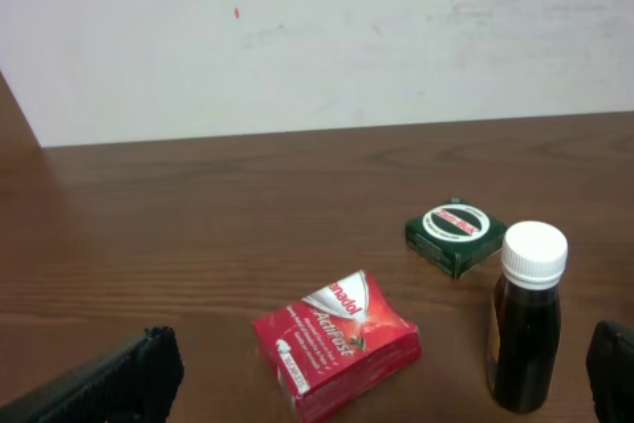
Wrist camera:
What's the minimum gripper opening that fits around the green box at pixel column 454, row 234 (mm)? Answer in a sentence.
The green box at pixel column 454, row 234 is approximately 64 mm in width.

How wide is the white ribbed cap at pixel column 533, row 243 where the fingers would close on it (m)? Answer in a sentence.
The width of the white ribbed cap at pixel column 533, row 243 is 0.029 m.

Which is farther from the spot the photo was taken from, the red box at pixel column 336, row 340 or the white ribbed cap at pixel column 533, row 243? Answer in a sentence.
Between the red box at pixel column 336, row 340 and the white ribbed cap at pixel column 533, row 243, the more distant from the lens is the red box.

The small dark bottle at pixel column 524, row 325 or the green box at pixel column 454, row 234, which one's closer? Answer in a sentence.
In the comparison between the green box at pixel column 454, row 234 and the small dark bottle at pixel column 524, row 325, the closer to the camera is the small dark bottle.

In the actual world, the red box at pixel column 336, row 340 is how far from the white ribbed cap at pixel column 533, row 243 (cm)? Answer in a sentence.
The distance separating the red box at pixel column 336, row 340 and the white ribbed cap at pixel column 533, row 243 is roughly 13.2 cm.

